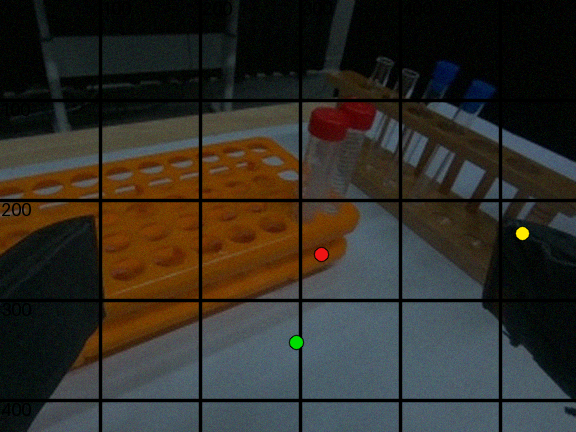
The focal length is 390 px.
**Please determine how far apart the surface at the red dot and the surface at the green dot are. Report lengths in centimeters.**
6.2

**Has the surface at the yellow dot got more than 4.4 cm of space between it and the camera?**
Yes

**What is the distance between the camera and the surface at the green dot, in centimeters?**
23.4

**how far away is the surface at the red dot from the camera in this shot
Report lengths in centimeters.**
26.6

